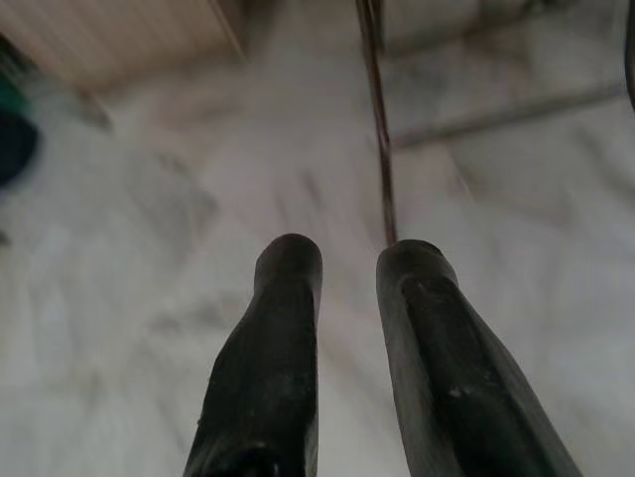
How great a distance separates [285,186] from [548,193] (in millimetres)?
568

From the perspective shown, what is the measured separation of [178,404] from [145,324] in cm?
19.7

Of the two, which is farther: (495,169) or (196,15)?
(196,15)

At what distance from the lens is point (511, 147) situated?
0.87 metres

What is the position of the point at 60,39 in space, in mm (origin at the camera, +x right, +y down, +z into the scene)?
(-702, -536, 1072)

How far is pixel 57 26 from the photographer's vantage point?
103.8 cm

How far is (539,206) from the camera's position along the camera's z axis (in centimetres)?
82.8

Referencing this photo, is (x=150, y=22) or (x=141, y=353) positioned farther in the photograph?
(x=150, y=22)

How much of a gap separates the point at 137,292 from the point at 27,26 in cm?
74.8

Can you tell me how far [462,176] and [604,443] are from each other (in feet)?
1.74

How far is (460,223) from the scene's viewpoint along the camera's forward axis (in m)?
0.84

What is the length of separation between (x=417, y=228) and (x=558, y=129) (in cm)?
37.5

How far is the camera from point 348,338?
2.561ft

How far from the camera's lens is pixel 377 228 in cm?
86.1

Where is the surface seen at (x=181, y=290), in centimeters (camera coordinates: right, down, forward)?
(-31.6, 11.3, 90.3)

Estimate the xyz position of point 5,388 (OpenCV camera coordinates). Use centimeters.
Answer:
(-72.3, 33.6, 91.8)

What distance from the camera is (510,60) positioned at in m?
0.94

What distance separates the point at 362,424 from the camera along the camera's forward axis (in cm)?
71.2

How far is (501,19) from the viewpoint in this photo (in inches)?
39.53

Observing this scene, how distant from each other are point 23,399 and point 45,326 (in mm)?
164

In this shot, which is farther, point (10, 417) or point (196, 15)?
point (196, 15)
